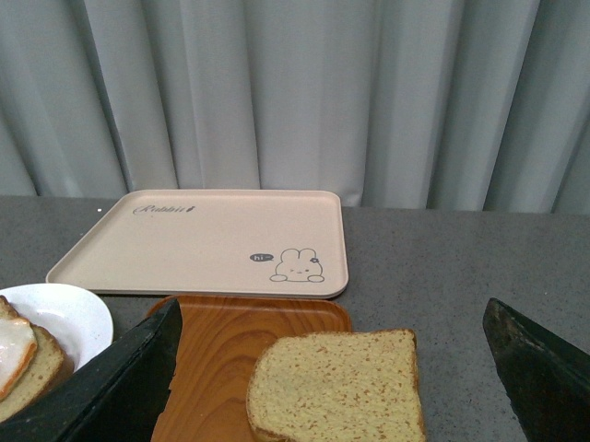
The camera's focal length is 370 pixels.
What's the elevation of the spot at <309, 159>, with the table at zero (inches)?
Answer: 2.9 inches.
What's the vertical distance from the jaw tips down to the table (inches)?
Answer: 9.0 inches.
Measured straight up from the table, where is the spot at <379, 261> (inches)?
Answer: 0.0 inches.
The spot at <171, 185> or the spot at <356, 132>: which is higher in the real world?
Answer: The spot at <356, 132>.
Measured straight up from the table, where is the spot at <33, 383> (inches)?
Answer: 1.1 inches.
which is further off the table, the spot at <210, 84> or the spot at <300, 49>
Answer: The spot at <300, 49>.
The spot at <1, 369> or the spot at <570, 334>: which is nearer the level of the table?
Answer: The spot at <570, 334>.
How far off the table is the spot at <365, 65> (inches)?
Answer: 8.7 inches.
